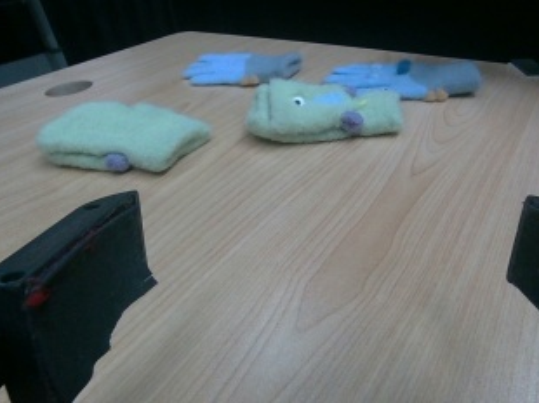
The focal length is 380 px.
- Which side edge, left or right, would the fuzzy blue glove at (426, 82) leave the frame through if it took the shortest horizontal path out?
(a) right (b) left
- a
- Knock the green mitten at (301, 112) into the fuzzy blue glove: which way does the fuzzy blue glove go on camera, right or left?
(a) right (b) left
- a
